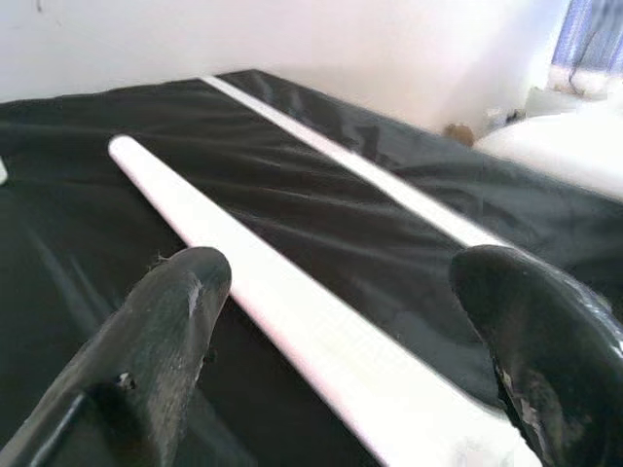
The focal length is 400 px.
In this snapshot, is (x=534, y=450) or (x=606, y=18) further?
(x=606, y=18)

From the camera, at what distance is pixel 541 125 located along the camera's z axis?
890 millimetres

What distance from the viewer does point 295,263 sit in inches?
8.77

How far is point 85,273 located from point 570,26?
125.8 centimetres

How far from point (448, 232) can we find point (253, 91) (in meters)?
0.367

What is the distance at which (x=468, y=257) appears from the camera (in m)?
0.095

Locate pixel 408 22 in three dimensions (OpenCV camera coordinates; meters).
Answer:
(0.193, -0.409, 0.779)

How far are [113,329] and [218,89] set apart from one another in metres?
0.515

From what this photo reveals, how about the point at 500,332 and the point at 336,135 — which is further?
the point at 336,135

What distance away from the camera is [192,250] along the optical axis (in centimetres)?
9.2

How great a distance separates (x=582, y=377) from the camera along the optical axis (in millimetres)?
60

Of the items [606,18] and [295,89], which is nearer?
[295,89]

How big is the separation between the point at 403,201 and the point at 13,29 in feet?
1.590

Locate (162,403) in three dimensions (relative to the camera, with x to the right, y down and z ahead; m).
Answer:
(-0.024, 0.029, 0.063)

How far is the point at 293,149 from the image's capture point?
363mm

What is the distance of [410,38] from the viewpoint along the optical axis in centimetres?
79.9

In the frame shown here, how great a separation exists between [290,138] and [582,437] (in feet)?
1.162

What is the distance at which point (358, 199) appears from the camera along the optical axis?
28.9 centimetres

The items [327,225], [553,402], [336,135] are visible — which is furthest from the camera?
[336,135]

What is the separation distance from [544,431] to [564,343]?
16mm

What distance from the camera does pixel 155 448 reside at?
62mm

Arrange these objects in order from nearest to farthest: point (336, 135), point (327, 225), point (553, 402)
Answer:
point (553, 402), point (327, 225), point (336, 135)

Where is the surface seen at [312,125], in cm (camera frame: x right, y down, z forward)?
(0.1, -11.1, 42.5)
